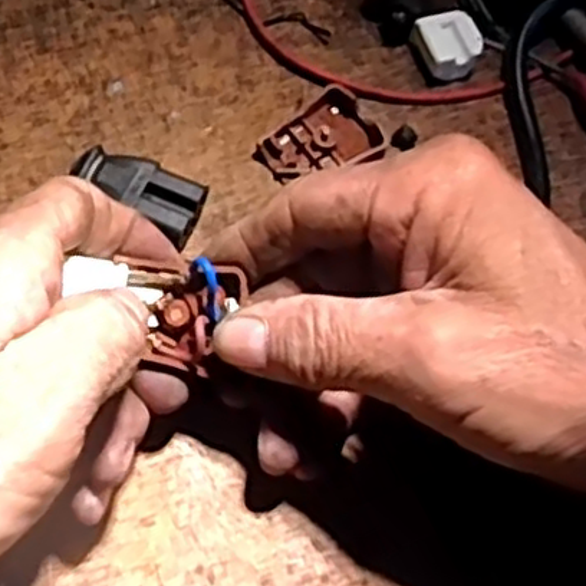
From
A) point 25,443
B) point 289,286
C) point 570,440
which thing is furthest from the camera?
point 289,286

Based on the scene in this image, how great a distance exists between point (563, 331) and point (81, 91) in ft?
0.651

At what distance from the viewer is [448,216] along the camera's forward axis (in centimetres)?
23.6

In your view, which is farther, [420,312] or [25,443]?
[420,312]

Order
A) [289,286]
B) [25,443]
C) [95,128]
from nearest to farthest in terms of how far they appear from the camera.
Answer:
[25,443]
[289,286]
[95,128]

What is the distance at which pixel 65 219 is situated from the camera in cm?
24.2

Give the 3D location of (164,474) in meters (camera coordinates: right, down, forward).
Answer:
(-0.039, 0.054, 0.284)

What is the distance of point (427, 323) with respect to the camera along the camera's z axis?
22.8 cm

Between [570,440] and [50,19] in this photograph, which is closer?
[570,440]

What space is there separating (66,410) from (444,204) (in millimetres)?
106

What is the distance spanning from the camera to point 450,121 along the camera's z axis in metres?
0.352

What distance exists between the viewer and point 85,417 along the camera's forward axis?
0.686 feet

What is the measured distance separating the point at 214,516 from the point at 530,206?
12.8 cm

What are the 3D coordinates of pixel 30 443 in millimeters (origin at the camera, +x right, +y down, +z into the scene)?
(-56, 32, 196)

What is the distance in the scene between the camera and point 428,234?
0.239m

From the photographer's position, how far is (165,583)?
272 millimetres

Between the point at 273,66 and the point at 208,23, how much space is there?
0.034 meters

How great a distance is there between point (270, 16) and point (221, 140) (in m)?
0.065

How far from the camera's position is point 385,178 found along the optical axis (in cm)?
24.5

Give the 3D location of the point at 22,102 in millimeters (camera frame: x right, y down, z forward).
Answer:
(-102, -71, 330)

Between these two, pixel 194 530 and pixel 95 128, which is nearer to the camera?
pixel 194 530

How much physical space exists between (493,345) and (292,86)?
0.521 ft

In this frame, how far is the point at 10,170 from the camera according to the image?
0.318m
